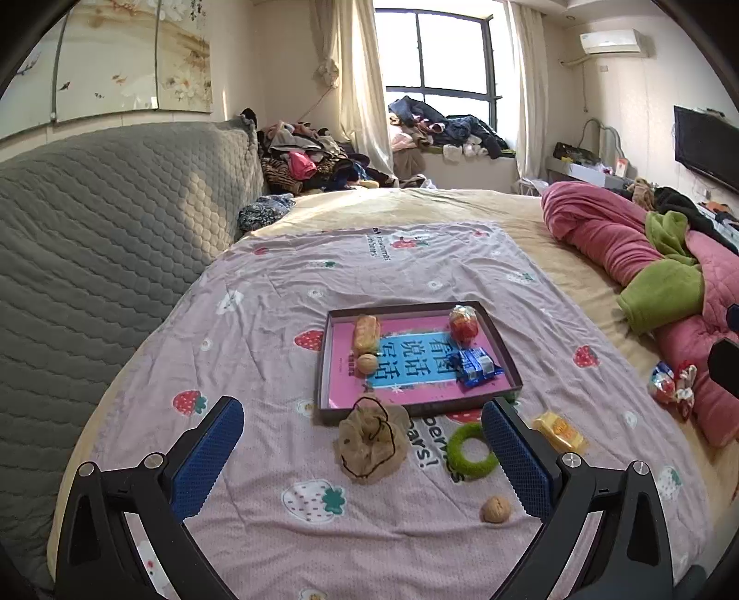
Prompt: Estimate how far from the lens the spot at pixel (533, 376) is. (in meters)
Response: 0.410

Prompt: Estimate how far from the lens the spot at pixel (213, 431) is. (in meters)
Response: 0.084

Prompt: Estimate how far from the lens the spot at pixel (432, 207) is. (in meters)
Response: 1.233

